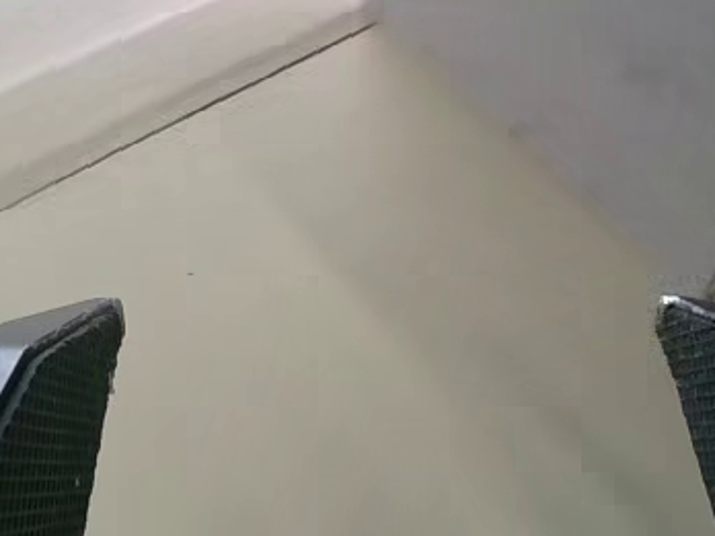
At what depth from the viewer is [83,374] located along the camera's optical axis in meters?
0.085

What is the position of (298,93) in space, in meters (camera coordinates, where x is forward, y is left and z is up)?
(0.329, 0.024, 0.072)

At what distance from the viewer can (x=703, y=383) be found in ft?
0.309

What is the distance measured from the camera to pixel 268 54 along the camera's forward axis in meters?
0.343

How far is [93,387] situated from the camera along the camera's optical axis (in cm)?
8.8

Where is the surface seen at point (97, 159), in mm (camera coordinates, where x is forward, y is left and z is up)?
(309, 101, 42)

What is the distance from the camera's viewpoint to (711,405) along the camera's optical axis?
0.302 ft

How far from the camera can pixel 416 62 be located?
13.36 inches

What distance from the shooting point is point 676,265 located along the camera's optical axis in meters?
0.269

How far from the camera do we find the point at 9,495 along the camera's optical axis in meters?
0.065

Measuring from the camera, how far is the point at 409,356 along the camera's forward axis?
255 millimetres

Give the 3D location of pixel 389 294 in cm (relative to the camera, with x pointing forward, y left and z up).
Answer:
(27.1, -1.0, -0.9)
